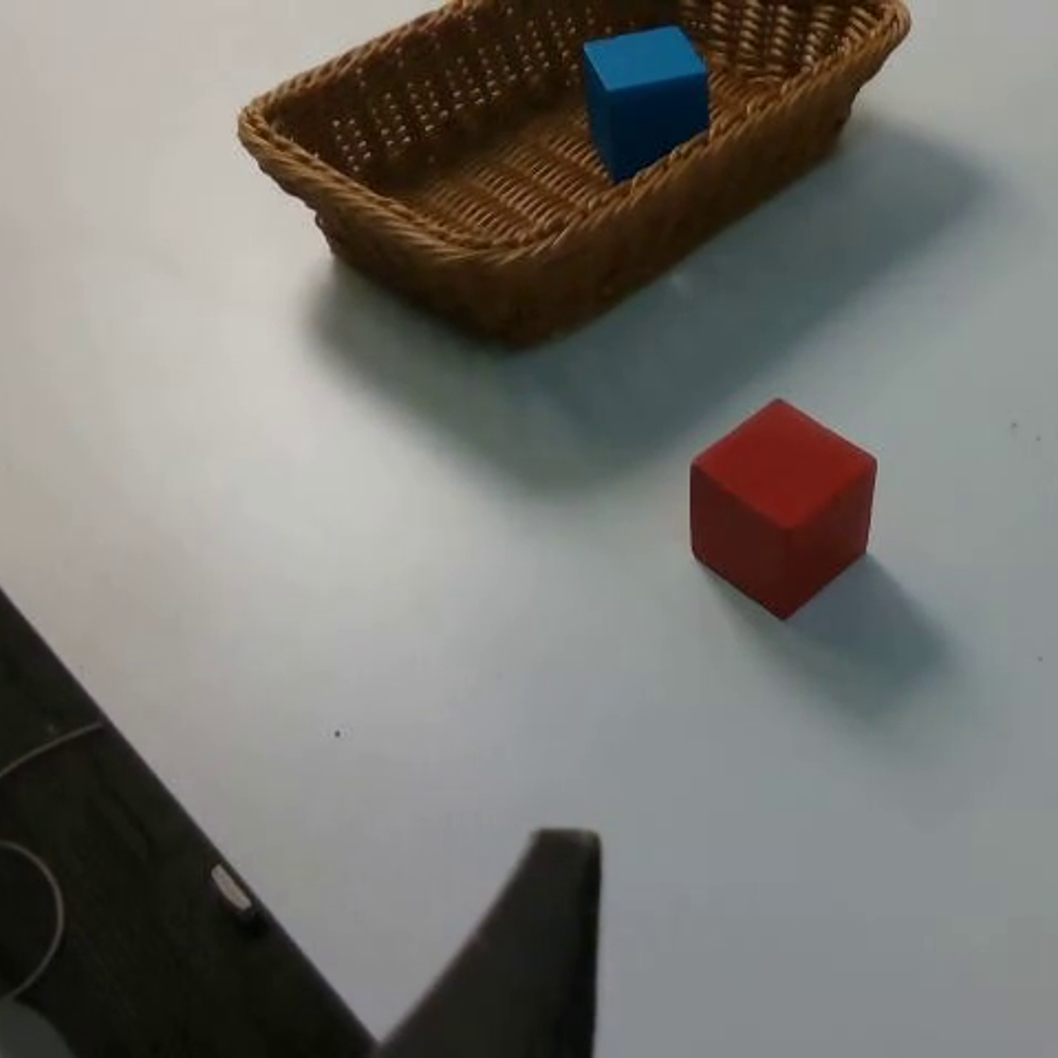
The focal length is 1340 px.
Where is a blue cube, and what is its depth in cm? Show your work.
Position in the image: (646, 78)
Endpoints: (590, 114), (709, 90)
Apparent size = √((709 − 590)² + (114 − 90)²) = 121 px
True size ≈ 5.9 cm
Depth = focal length × true size / apparent size = 1340 × 5.9 / 121 = 65.3 cm
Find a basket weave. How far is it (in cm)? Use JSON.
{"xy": [437, 148], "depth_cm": 69.5}
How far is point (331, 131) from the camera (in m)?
0.653
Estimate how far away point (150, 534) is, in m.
0.542
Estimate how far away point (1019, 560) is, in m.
0.515
